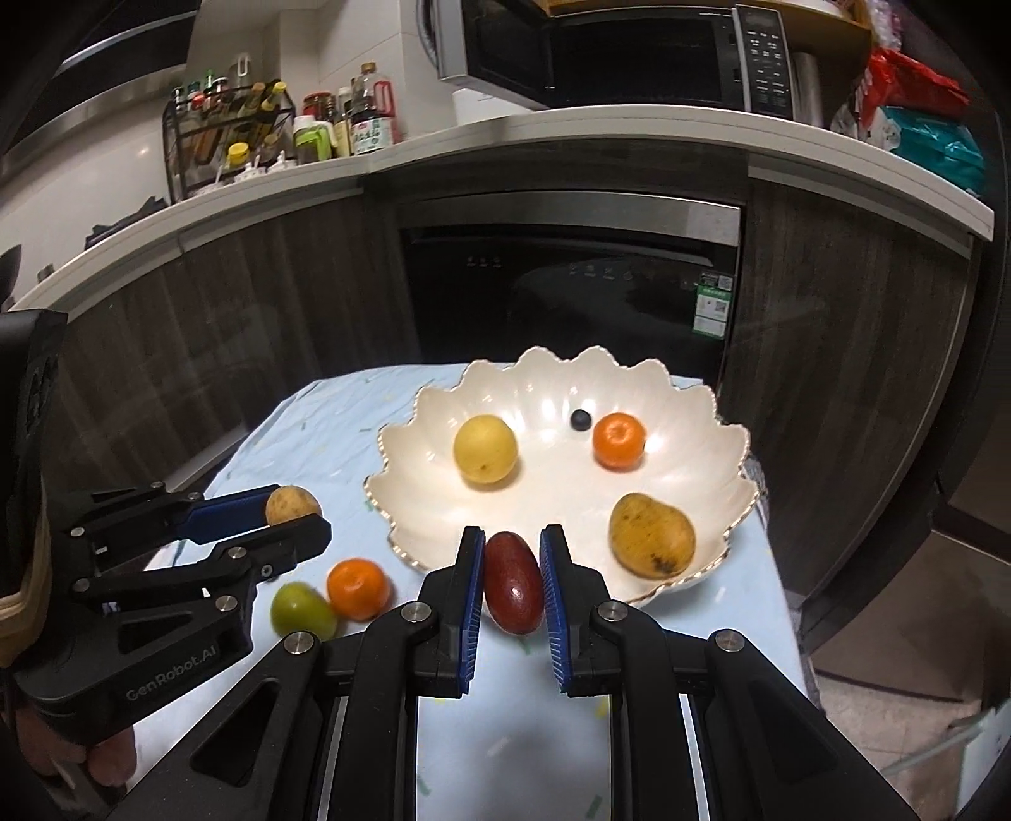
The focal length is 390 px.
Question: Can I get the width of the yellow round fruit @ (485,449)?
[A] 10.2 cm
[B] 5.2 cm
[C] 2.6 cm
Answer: B

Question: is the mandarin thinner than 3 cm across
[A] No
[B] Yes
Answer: A

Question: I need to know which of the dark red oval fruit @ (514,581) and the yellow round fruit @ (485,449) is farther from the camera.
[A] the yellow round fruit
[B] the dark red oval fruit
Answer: A

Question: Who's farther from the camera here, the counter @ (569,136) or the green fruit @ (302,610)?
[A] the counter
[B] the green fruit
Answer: A

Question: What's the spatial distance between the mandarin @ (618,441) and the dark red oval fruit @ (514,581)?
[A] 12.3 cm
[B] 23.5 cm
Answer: B

